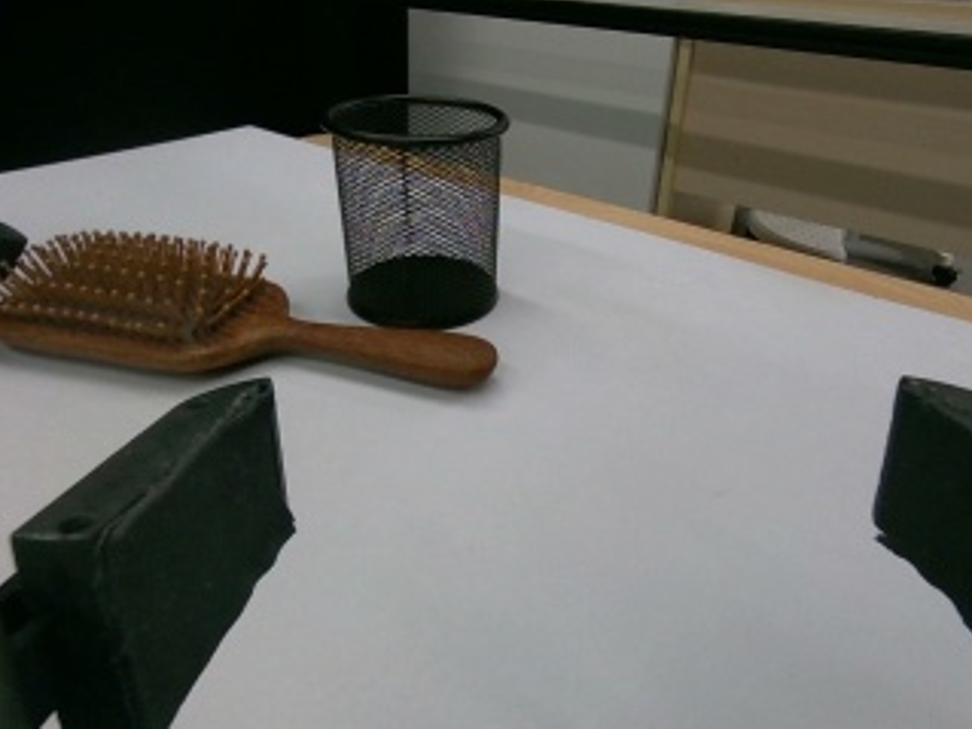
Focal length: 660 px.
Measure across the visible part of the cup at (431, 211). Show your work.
Real size ≈ 7.6 cm
Endpoints: (343, 206), (498, 216)
Size in pixels = sqrt((498 - 343)^2 + (216 - 206)^2) = 155 px
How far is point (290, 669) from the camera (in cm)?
17.9
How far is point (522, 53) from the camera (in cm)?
156.3
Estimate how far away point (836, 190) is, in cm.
134.1
